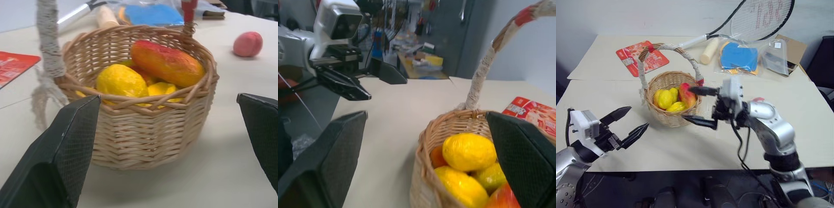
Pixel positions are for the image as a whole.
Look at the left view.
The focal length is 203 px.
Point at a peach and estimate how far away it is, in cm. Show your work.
Position in the image: (248, 44)
Edges: (247, 31), (247, 57)
Size in pixels = 57 − 31 = 26 px
Actual size ≈ 6.0 cm
Depth = focal length × actual size / size in pixels = 203 × 6.0 / 26 = 46.8 cm
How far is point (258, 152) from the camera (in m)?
0.084
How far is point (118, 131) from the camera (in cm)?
19.4
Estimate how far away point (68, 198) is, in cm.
6.3
